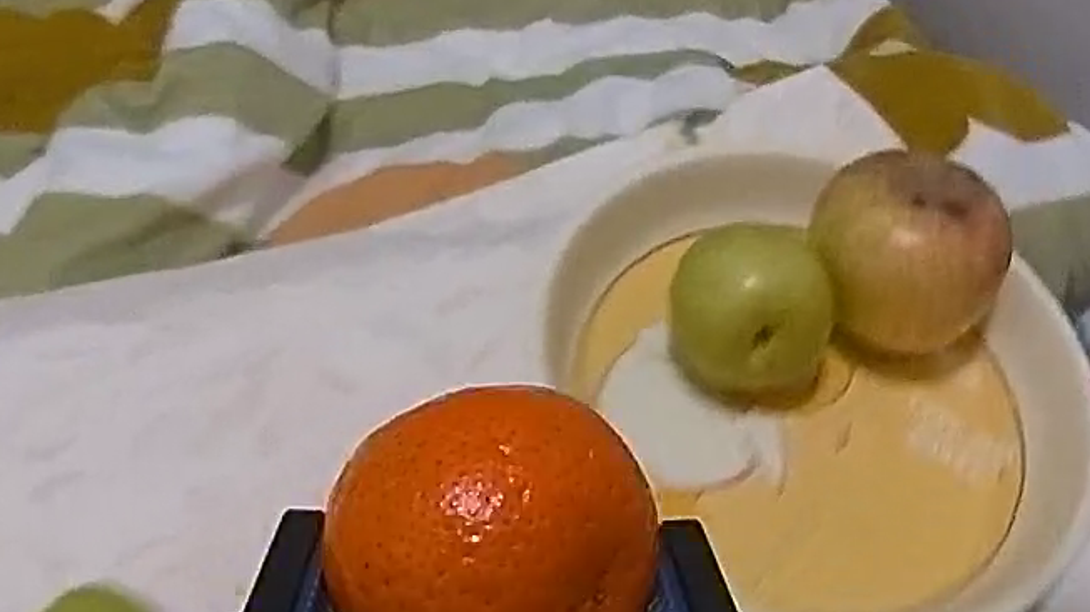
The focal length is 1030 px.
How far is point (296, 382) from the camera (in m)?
0.331
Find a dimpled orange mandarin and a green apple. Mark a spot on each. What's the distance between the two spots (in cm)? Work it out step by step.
Dimpled orange mandarin: pixel (488, 522), depth: about 9.7 cm
Green apple: pixel (748, 289), depth: about 30.8 cm
Offset in the image plane: about 8.1 cm
Depth offset = 30.8 - 9.7 = 21.1 cm
Straight-line distance = sqrt(offset in the image plane^2 + depth offset^2) = sqrt(8.1^2 + 21.1^2) = 22.6 cm
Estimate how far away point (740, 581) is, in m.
0.290
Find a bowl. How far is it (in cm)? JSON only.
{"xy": [683, 197], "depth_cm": 37.2}
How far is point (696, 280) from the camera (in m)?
0.316
